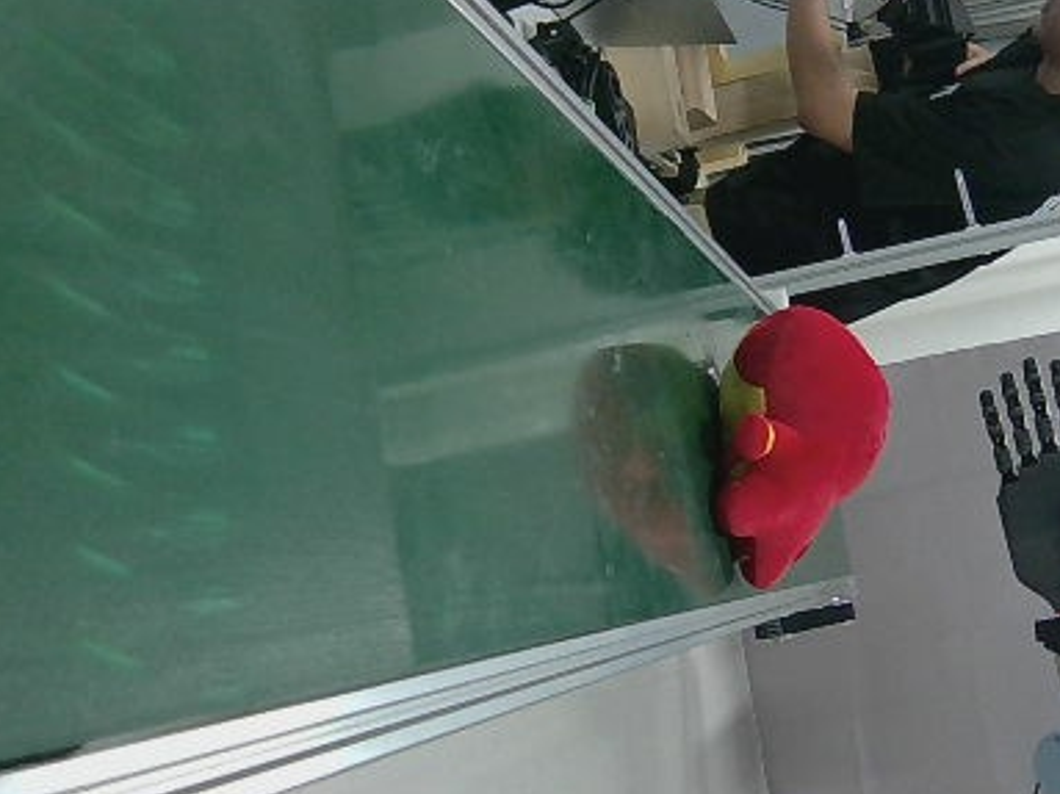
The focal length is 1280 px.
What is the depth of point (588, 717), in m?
1.085
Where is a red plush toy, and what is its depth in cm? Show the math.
Location: (776, 466)
Opposite edges: (800, 558), (806, 309)
Size in pixels = sqrt((806 - 800)**2 + (558 - 309)**2) = 249 px
Physical size ~ 17.1 cm
Distance = focal length * physical size / size in pixels = 1280 * 17.1 / 249 = 87.9 cm
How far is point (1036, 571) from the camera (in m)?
1.340
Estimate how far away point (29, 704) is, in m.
0.215
